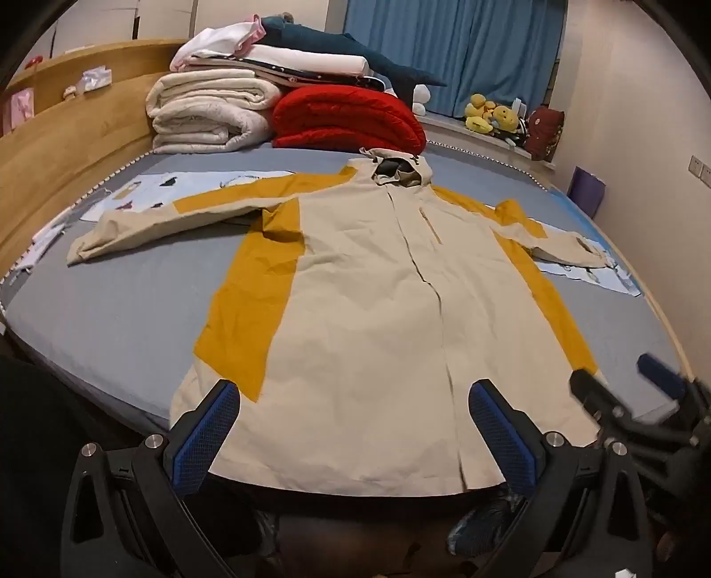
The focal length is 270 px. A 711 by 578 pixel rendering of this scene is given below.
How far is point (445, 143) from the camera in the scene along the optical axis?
40.30 inches

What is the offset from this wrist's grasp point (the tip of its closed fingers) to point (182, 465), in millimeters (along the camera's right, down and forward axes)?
(-49, 12, -74)

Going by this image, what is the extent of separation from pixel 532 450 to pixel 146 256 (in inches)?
18.24

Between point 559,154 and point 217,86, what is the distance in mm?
1537

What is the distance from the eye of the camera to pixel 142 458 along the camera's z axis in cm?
5.2

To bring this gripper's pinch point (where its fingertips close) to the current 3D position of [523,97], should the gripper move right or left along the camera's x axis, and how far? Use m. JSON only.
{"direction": "right", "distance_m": 0.903}

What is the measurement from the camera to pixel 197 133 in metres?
0.65

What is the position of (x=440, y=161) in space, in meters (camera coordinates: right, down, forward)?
(0.281, -0.460, 0.784)

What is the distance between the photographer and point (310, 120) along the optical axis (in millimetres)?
639

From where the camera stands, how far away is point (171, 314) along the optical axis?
259 mm

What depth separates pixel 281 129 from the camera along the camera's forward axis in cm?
66.7

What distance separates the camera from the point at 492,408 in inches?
3.34

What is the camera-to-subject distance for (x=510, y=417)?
0.251ft

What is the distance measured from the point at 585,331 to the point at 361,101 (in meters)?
0.71

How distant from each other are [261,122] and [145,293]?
0.62 meters

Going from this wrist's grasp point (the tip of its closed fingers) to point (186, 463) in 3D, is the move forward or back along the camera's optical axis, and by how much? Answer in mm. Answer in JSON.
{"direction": "back", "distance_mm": 72}

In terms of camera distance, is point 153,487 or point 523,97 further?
point 523,97

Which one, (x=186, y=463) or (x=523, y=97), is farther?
(x=523, y=97)

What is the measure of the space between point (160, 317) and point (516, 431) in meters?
0.33

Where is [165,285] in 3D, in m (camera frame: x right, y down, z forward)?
(-0.238, -0.020, 0.287)

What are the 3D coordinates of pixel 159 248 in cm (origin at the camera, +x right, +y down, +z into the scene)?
(-29.6, -8.0, 33.5)

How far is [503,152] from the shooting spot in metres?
1.01

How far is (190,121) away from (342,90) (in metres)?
0.49

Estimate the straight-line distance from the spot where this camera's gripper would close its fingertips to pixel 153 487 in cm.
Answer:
10.2
